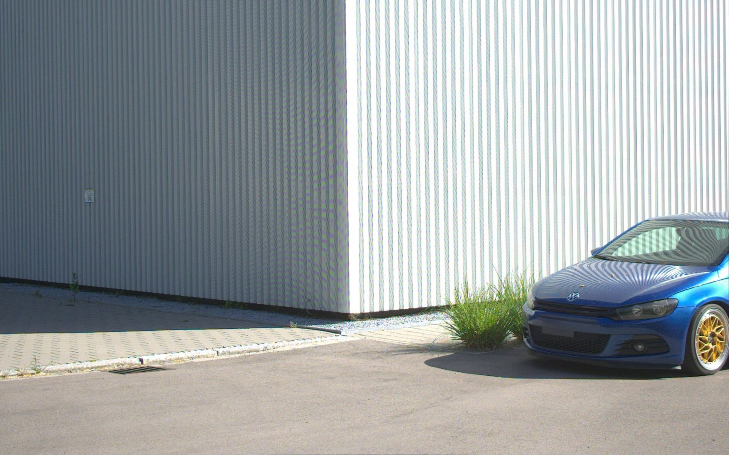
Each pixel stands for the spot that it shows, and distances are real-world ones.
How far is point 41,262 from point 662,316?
13.0 metres

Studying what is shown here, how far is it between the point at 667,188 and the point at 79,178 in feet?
29.0

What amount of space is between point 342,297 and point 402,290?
724 mm

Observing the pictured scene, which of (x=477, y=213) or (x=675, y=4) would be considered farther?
(x=675, y=4)

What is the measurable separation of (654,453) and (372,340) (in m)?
6.21

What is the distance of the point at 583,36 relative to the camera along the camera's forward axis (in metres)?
17.1

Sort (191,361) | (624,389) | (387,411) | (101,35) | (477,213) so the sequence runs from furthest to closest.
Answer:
(101,35), (477,213), (191,361), (624,389), (387,411)

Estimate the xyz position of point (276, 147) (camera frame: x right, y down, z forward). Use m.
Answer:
(-1.04, -0.92, 15.95)

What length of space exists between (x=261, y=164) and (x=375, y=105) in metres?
2.06

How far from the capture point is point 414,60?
15247 millimetres

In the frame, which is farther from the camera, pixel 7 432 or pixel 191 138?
pixel 191 138

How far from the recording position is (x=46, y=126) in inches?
826

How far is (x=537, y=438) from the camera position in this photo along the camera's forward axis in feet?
27.8

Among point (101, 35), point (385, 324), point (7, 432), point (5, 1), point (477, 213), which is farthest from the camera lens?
point (5, 1)

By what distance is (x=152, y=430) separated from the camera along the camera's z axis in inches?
345

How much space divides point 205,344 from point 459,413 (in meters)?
4.88

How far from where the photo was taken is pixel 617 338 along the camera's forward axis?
1088 centimetres

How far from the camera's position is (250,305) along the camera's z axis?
16490mm

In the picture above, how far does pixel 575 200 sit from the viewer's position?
1702 cm

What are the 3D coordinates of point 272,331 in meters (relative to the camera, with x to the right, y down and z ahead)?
(-1.02, 1.23, 14.81)

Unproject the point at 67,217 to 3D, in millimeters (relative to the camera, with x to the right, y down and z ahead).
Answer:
(-4652, -80, 20529)

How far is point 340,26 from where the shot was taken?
14961 millimetres

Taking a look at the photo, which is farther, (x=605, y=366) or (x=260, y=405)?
(x=605, y=366)
